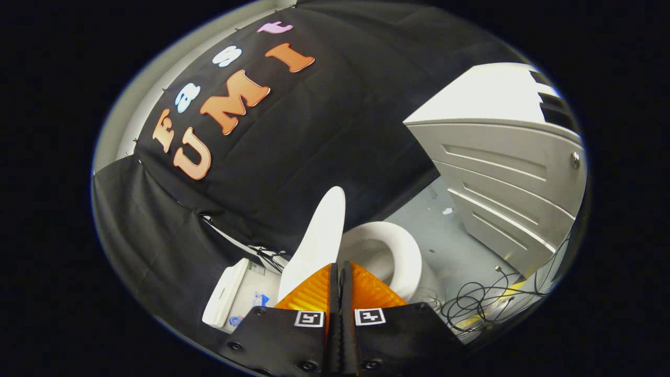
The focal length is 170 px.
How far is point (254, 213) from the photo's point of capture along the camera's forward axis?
1149 mm

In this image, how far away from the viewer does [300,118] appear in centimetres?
91.2

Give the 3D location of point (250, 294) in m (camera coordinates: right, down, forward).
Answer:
(-0.321, 0.425, 0.426)

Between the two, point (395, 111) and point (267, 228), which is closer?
point (395, 111)

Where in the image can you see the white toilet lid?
[319, 239]

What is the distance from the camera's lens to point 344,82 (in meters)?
0.847

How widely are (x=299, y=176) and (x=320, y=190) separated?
192 millimetres

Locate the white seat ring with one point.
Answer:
(405,251)

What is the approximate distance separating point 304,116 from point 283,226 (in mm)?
946

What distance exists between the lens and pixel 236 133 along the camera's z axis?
859 millimetres

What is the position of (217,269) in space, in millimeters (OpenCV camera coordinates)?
(-922, 682, 868)

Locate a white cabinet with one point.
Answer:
[502,173]

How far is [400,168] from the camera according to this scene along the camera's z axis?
1.245 metres

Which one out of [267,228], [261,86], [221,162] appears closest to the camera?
[261,86]

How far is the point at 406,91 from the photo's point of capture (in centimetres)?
93.1

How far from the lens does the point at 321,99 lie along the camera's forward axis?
0.880 m

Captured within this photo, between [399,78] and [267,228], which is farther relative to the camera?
[267,228]

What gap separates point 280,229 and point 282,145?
2.474 feet

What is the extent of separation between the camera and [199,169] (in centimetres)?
88.1

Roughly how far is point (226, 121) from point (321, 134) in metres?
0.644

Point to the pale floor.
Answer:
(450,236)
